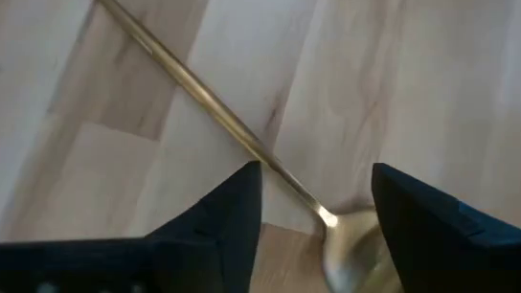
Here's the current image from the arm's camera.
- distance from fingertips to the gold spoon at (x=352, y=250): 3.9 centimeters
